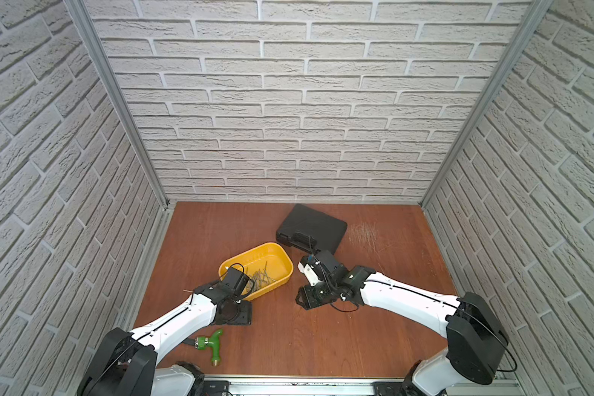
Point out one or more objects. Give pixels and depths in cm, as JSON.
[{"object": "black plastic tool case", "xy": [308, 229], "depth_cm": 107.6}]
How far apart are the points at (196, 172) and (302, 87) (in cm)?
54.9
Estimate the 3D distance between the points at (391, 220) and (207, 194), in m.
0.82
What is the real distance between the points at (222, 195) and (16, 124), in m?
0.74
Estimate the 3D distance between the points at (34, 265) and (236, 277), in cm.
44.3
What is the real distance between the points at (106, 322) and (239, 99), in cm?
84.6
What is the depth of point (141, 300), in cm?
94.2
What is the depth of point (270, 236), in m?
1.11
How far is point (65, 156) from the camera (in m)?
0.69
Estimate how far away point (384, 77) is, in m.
0.86
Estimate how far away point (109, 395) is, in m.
0.42
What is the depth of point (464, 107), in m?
0.93
